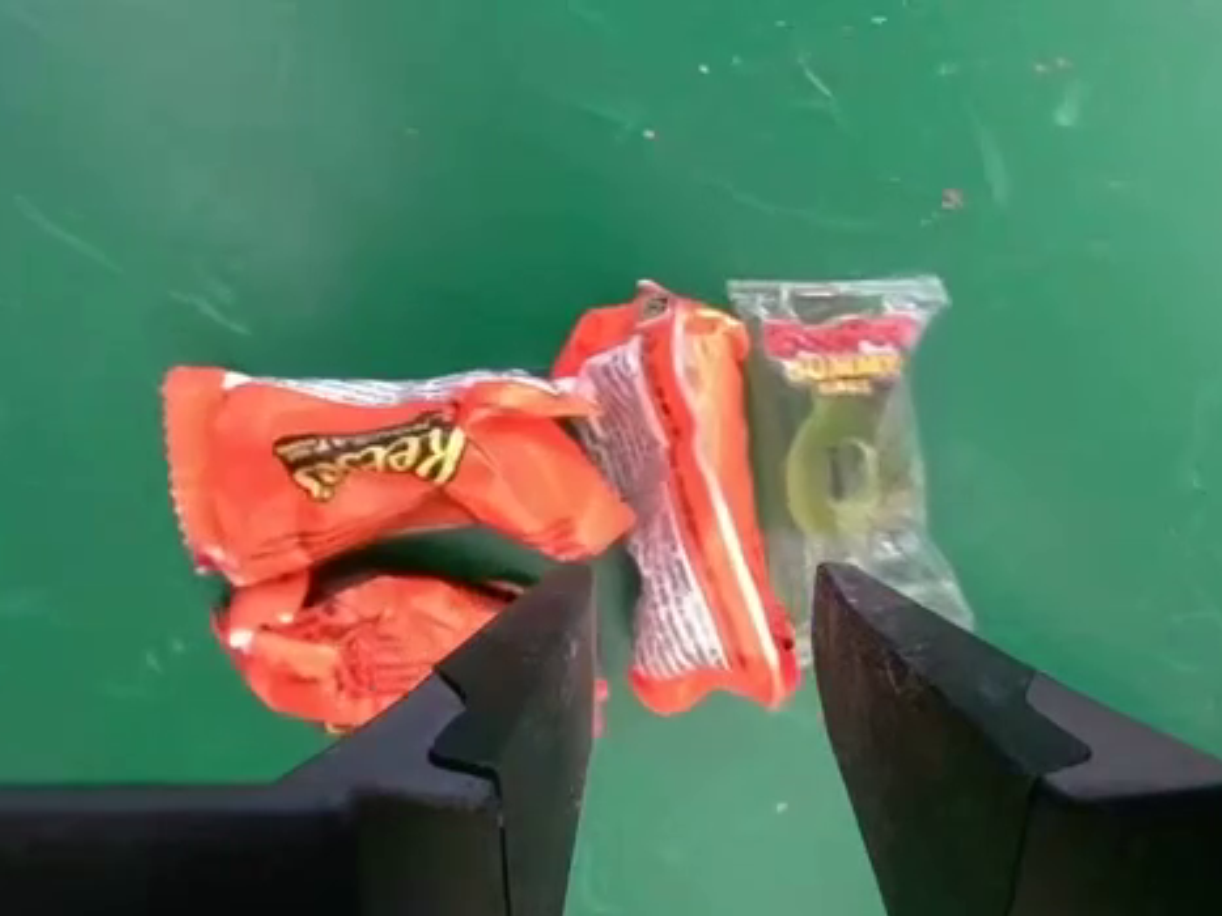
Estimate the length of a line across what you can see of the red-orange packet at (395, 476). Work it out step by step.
Real size ≈ 7.1 cm
Edges: (171, 476), (600, 476)
Size in the image = 600 − 171 = 429 px
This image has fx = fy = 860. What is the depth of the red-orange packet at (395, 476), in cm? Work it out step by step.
Depth = focal length × real size / size in the image = 860 × 7.1 / 429 = 14.2 cm
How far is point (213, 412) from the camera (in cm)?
13.9
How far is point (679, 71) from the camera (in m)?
0.15
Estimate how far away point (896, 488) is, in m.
0.17
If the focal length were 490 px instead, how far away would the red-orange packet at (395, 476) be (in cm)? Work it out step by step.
Depth = focal length × real size / size in the image = 490 × 7.1 / 429 = 8.1 cm
